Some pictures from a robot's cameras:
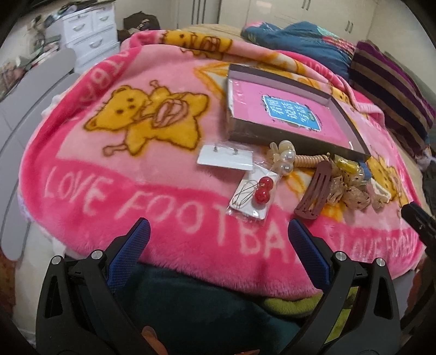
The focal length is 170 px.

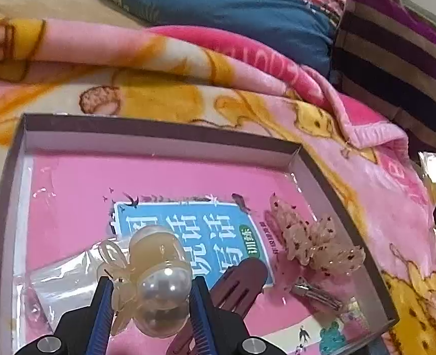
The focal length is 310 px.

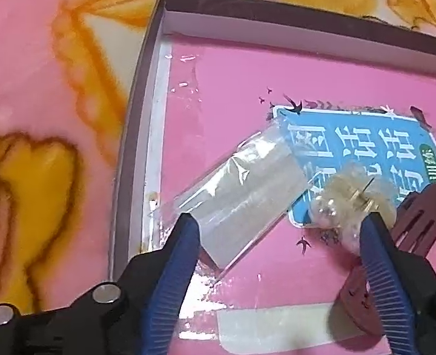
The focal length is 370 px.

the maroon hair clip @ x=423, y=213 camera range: 18.9 cm
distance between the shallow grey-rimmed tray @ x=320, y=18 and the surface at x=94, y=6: 17.6 cm
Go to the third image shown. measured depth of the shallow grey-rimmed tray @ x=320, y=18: 25.1 cm
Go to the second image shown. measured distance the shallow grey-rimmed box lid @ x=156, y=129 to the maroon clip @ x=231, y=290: 15.9 cm
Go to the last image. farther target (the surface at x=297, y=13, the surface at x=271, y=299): the surface at x=297, y=13
